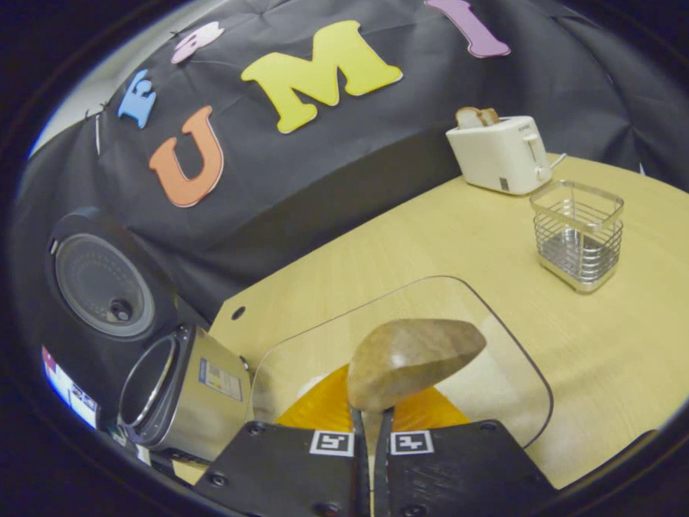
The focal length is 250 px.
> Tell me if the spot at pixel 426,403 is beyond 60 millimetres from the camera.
yes
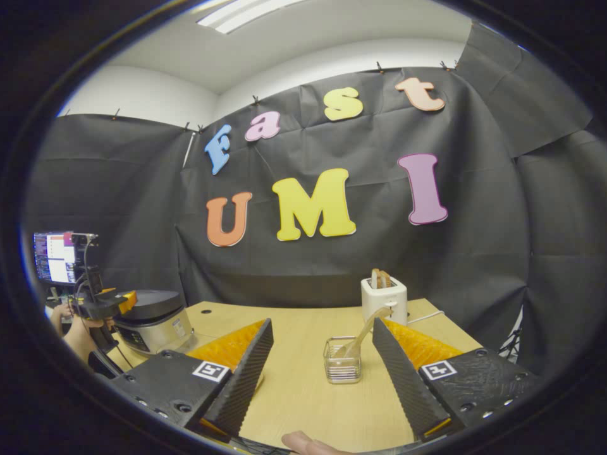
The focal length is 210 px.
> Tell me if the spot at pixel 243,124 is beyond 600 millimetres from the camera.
yes
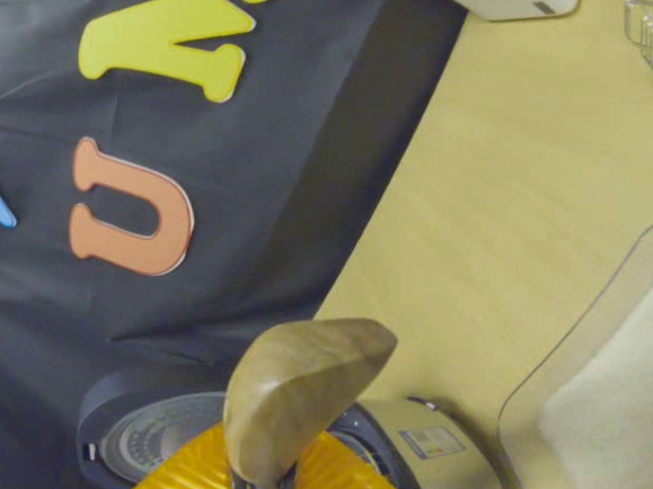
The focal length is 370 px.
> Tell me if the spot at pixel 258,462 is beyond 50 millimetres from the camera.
yes
